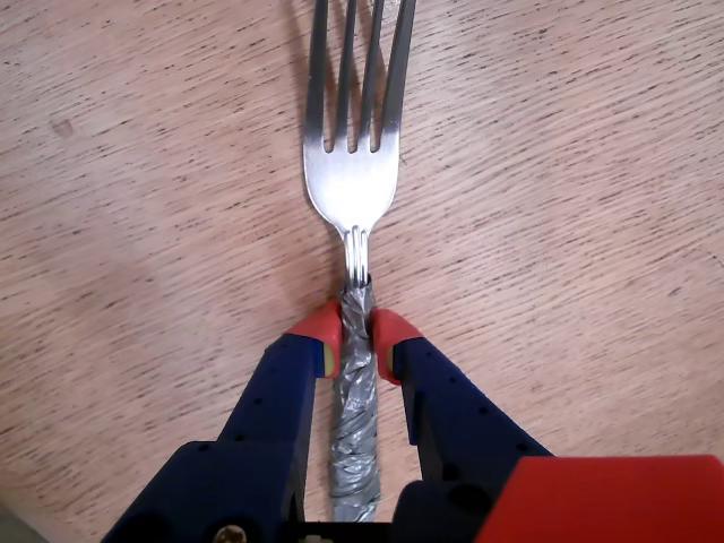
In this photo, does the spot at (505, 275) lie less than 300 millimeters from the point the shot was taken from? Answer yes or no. Yes
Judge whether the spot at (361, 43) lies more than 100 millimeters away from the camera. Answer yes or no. Yes
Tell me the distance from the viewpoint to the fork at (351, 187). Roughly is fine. ~179 millimeters
